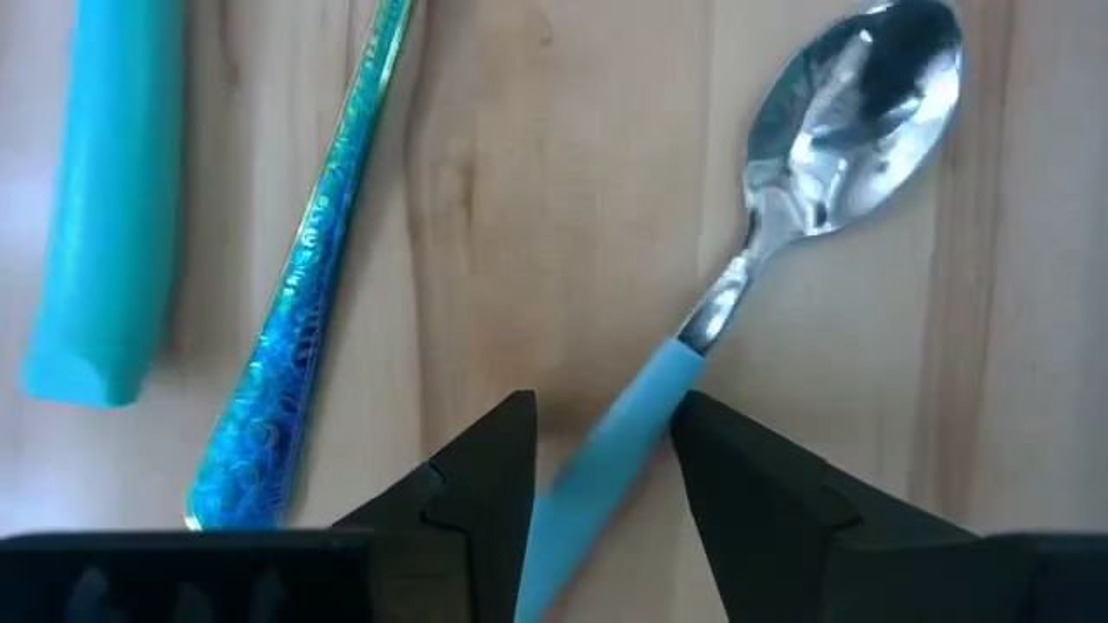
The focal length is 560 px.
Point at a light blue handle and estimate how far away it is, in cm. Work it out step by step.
Location: (575, 509)
Edges: (569, 462), (621, 497)
Size in pixels = sqrt((621 - 569)^2 + (497 - 462)^2) = 63 px
True size ≈ 1.1 cm
Depth = focal length * true size / size in pixels = 560 * 1.1 / 63 = 9.8 cm
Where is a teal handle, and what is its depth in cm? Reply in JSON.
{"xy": [116, 198], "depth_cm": 9.6}
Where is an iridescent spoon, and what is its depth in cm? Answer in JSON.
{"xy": [239, 492], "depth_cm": 10.5}
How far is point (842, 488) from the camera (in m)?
0.07
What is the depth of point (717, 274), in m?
0.10
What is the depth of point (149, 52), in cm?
9.6
